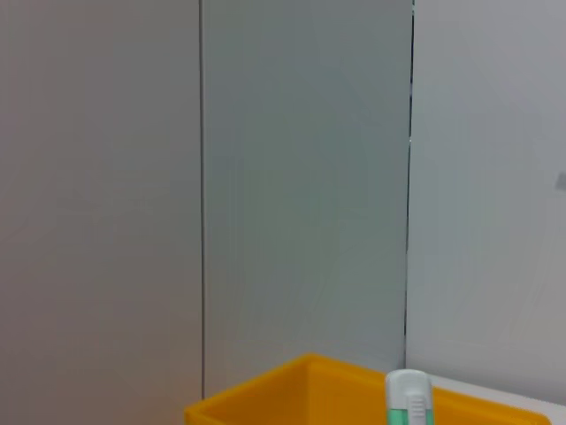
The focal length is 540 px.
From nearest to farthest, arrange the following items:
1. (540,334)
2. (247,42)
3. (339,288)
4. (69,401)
1. (69,401)
2. (247,42)
3. (339,288)
4. (540,334)

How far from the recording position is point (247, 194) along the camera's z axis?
19.01 inches

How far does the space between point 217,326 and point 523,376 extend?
0.457 m

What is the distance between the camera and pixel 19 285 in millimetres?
321

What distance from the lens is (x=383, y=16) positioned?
0.680 m

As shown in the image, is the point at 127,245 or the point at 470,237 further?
the point at 470,237

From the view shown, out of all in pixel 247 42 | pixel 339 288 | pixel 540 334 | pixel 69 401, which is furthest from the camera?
pixel 540 334

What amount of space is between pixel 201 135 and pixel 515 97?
448mm

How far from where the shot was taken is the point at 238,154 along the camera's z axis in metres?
0.470

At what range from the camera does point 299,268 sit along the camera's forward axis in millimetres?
554

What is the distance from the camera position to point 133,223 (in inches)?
15.15

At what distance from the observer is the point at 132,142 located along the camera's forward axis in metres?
0.380

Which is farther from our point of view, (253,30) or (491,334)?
(491,334)

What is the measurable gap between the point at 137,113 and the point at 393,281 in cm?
47.0

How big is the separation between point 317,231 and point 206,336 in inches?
7.36

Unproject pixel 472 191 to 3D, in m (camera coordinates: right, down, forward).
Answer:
(0.261, -0.032, 0.722)

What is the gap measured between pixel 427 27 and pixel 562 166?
255 millimetres

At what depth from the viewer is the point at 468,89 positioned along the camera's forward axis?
0.719m

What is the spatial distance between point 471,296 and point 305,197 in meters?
0.316

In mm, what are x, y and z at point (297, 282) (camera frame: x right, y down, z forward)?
(21, 69, 554)

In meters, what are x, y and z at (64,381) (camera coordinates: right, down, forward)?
(-0.136, 0.106, 0.347)

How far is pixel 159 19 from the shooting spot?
0.395 metres

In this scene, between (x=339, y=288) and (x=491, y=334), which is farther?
(x=491, y=334)
